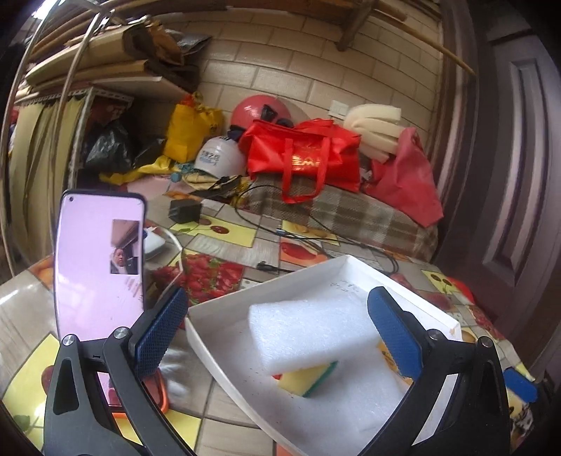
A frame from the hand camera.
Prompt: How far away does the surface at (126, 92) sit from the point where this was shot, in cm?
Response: 61.1 centimetres

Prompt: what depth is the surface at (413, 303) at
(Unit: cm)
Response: 28.5 centimetres

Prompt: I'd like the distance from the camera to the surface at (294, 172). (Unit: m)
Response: 0.634 metres

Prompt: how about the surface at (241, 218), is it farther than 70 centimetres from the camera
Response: no

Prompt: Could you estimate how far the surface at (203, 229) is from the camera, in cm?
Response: 40.7 centimetres

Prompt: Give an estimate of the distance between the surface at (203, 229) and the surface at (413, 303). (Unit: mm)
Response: 402 millimetres

